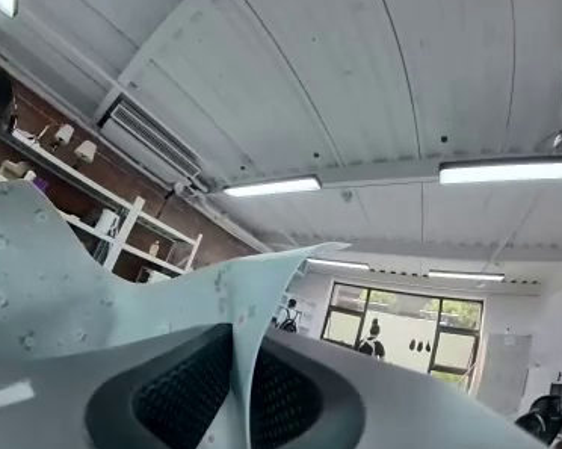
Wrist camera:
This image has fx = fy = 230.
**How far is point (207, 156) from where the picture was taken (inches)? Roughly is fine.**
109 in from the camera.

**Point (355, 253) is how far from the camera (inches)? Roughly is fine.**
Depth: 157 in.

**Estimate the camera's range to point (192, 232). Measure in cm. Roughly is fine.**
It's about 372 cm away.

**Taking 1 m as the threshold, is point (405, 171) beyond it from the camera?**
yes

